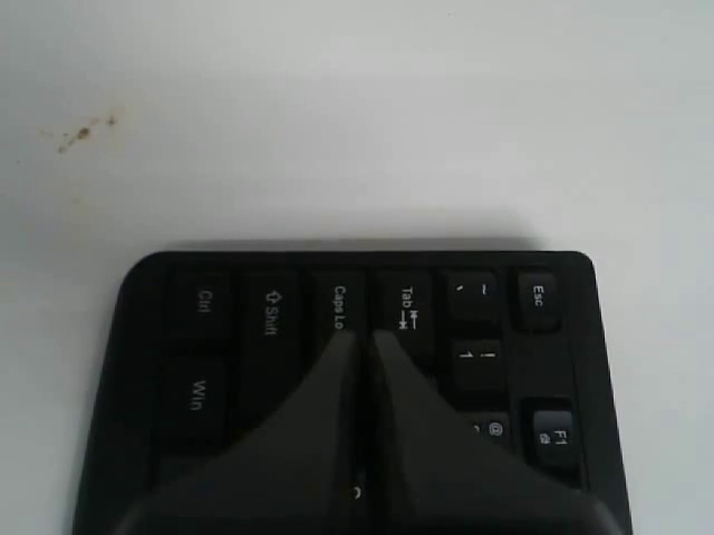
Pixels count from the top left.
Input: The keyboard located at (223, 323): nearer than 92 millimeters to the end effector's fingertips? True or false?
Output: True.
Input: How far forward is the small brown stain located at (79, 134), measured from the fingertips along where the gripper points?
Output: 87 millimeters.
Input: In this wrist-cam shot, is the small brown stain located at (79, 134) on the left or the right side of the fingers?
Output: Left.
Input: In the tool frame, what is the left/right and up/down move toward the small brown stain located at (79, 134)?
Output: Left 93 millimeters / up 44 millimeters.
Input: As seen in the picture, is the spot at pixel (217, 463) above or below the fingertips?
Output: Below.
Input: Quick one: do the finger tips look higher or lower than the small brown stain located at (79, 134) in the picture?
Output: Lower.
